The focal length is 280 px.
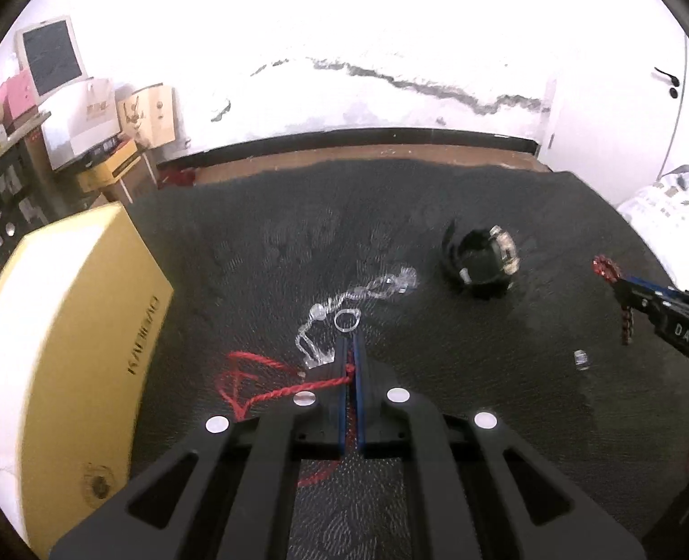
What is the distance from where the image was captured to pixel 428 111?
130.5cm

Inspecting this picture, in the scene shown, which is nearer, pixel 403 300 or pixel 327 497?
pixel 327 497

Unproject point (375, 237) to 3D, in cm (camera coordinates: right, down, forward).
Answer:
(3.1, -4.2, 27.8)

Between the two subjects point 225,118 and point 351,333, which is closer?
point 351,333

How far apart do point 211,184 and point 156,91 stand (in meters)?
1.218

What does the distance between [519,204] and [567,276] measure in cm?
13.2

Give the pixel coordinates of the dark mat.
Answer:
(481,388)

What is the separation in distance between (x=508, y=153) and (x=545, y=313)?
1.740 metres

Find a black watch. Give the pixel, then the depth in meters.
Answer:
[481, 263], 0.212 meters

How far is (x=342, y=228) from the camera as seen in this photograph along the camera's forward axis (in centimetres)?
28.9

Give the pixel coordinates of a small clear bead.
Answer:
(581, 359)

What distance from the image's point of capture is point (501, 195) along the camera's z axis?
33.0cm

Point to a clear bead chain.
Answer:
[318, 312]

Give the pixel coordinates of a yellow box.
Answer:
(74, 342)

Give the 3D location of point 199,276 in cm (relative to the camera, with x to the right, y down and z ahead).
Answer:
(-14.6, -0.3, 25.4)

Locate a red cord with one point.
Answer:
(293, 389)

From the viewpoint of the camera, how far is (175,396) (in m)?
0.175

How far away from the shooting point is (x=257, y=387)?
183mm

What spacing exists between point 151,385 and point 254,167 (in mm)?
1406

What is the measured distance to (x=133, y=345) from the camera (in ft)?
0.556

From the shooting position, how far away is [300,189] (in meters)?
0.342

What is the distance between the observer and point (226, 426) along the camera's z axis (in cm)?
6.6

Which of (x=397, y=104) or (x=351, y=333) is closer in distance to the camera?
(x=351, y=333)
